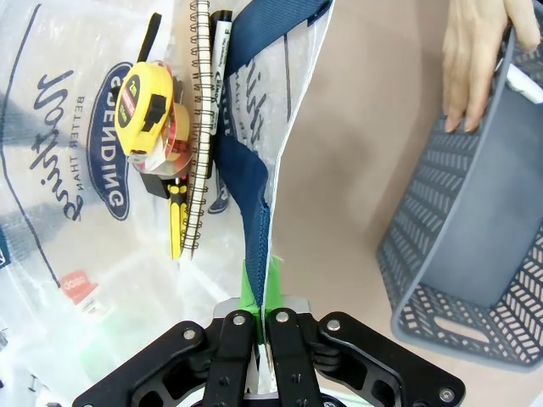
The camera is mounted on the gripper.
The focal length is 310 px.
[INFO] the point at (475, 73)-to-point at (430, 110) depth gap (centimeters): 11
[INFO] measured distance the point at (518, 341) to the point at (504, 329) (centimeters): 2
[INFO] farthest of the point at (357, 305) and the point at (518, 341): point at (357, 305)
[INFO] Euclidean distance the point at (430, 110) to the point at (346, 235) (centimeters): 16
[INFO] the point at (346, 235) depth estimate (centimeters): 32
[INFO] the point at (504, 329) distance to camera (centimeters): 22
